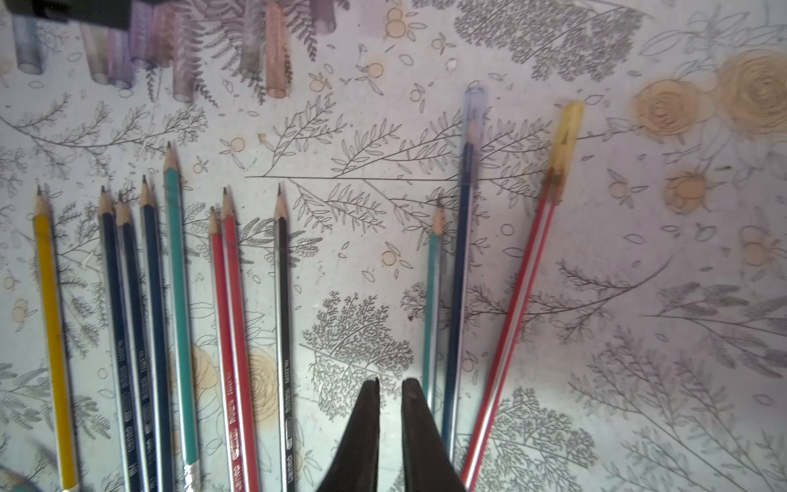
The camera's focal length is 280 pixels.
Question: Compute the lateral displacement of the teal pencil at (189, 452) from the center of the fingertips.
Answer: 109 mm left

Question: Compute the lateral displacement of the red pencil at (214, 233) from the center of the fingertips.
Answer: 100 mm left

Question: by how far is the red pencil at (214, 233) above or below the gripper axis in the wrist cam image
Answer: 22 mm up

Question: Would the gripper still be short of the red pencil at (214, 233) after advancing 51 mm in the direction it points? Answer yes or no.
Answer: yes

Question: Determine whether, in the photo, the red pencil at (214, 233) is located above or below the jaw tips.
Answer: above

